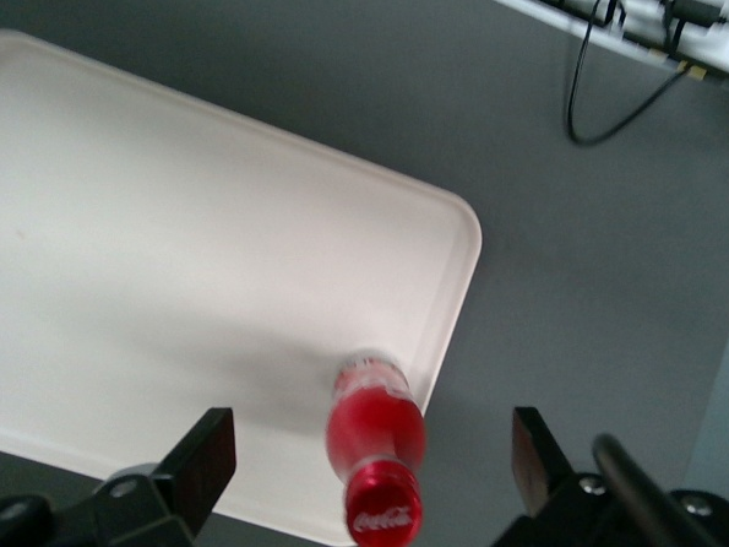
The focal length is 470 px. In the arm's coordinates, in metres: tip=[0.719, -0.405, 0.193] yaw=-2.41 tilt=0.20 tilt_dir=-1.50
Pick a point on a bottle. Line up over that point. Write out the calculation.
Bottle: at (376, 424)
Going straight down, the gripper lands at: (354, 334)
Error right in the picture ≈ 0.006 m
Error up in the picture ≈ -0.020 m
Picture right, in the arm's axes = (cos(yaw), sin(yaw)) = (cos(-2.41), sin(-2.41)) = (-0.744, -0.668)
Picture up, in the arm's axes = (-sin(yaw), cos(yaw)) = (0.668, -0.744)
Move = error right × picture right + error up × picture up = 0.006 × (-0.744, -0.668) + (-0.020) × (0.668, -0.744) = (-0.018, 0.011) m
Goal = tip + move = (0.719, -0.405) + (-0.018, 0.011) = (0.701, -0.394) m
Distance to move = √((-0.018)² + 0.011²) = 0.021 m
Lined up before the move (within 0.02 m)? 0.021 ≥ 0.02, so no
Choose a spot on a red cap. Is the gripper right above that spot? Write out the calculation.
Red cap: at (382, 492)
Going straight down, the gripper lands at: (354, 334)
Error right in the picture ≈ 0.005 m
Error up in the picture ≈ -0.027 m
Picture right, in the arm's axes = (cos(yaw), sin(yaw)) = (cos(-2.41), sin(-2.41)) = (-0.744, -0.668)
Picture up, in the arm's axes = (-sin(yaw), cos(yaw)) = (0.668, -0.744)
Move = error right × picture right + error up × picture up = 0.005 × (-0.744, -0.668) + (-0.027) × (0.668, -0.744) = (-0.022, 0.017) m
Goal = tip + move = (0.719, -0.405) + (-0.022, 0.017) = (0.697, -0.388) m
Distance to move = √((-0.022)² + 0.017²) = 0.028 m
Lined up (within 0.02 m)? 0.028 ≥ 0.02, so no
